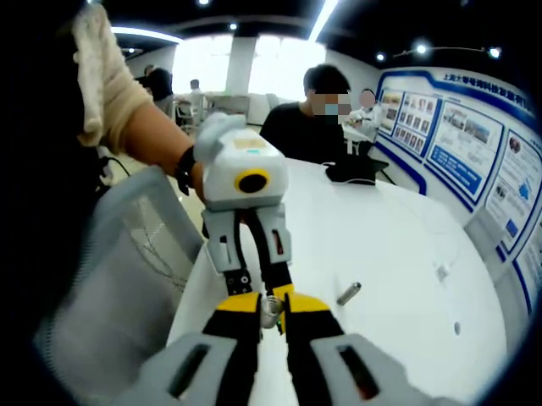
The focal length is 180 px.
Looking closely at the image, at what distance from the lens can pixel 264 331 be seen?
0.654 feet

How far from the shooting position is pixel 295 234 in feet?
1.185

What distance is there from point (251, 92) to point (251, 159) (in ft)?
15.419

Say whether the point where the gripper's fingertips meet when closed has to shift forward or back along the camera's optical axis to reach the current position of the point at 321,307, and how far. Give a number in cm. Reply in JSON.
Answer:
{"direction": "back", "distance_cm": 4.5}

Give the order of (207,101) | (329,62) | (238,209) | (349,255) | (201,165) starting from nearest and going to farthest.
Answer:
1. (238,209)
2. (201,165)
3. (349,255)
4. (329,62)
5. (207,101)

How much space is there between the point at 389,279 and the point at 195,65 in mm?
5469

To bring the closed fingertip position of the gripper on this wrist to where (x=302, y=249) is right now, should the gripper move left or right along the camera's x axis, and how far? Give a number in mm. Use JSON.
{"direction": "right", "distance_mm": 51}

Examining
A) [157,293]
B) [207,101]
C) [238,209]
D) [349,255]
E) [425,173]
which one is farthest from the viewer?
[207,101]

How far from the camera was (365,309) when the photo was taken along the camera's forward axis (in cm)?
23.7

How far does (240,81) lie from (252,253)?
15.606ft

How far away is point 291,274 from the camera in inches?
11.14

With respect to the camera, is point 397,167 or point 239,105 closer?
point 397,167

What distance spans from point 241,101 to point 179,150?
179.27 inches

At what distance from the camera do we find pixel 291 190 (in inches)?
19.67

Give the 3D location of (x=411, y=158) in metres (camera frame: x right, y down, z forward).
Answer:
(2.321, -0.863, 2.263)

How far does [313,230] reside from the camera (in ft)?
1.245

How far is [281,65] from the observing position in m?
3.273

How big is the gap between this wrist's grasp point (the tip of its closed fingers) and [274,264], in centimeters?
3.4

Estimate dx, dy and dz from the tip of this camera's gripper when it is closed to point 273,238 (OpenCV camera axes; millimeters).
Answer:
(-5, -35, 43)

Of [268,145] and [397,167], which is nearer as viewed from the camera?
[268,145]

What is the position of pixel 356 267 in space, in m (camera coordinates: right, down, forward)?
(0.164, 0.115, 0.311)

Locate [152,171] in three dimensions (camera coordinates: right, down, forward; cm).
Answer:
(-17.7, -5.6, 21.4)

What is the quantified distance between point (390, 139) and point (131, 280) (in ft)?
13.145

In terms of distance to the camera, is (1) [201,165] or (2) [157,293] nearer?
(1) [201,165]

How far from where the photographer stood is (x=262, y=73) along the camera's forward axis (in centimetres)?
343.9

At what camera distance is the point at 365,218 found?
1.471 feet

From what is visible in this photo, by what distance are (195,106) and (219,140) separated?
14.096 ft
